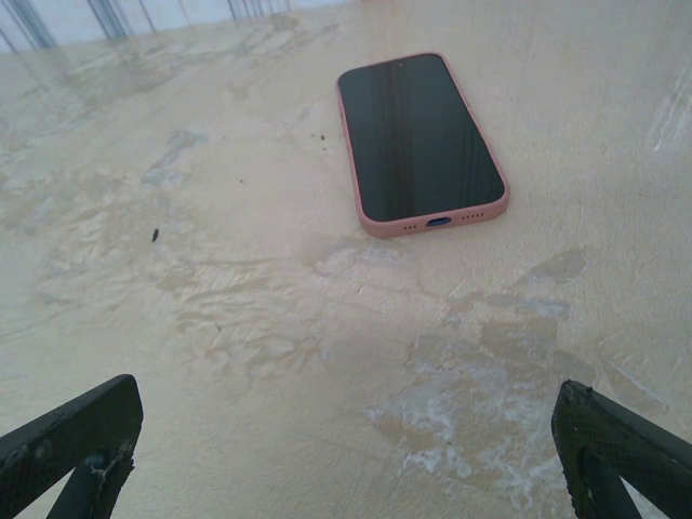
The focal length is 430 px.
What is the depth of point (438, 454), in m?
0.14
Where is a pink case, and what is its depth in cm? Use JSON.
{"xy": [420, 137], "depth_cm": 23.6}
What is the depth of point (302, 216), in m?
0.23
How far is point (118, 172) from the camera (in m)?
0.28
